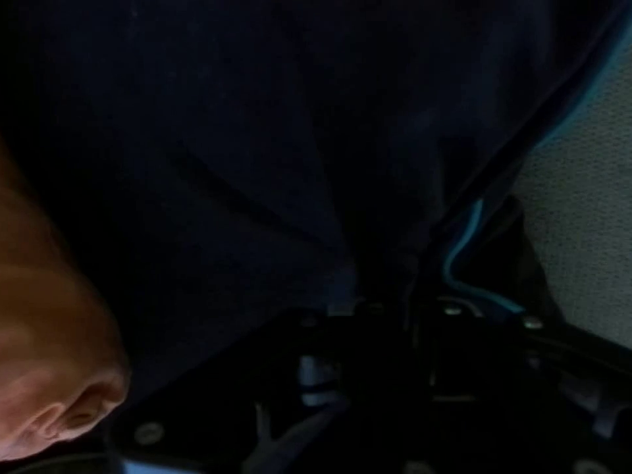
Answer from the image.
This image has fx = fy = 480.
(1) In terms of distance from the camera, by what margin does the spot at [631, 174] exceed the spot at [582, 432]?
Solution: 16.5 centimeters
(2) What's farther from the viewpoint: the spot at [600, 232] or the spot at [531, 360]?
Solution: the spot at [600, 232]
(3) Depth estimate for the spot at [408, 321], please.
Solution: 14.1 centimeters
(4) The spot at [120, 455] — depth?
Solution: 7.7 centimeters
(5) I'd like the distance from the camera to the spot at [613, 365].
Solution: 10.6 centimeters
